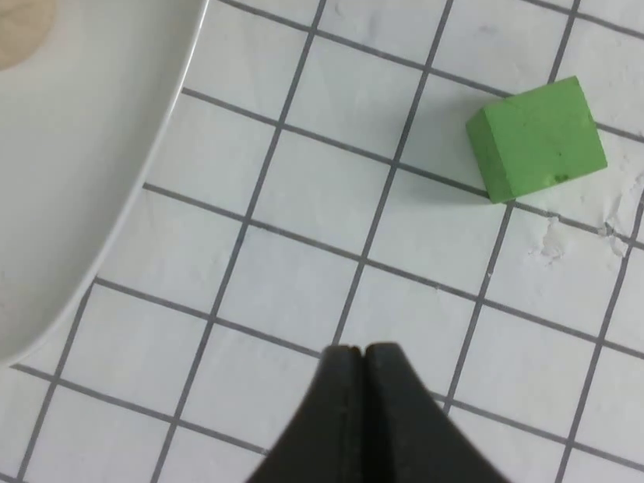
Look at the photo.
Would the green cube at pixel (532, 131) be narrow enough to fit between fingers spread 4 inches apart? (Y/N)
Answer:
Y
In which horizontal direction must the green cube at pixel (532, 131) be translated to be centred in the frame?
Answer:
left
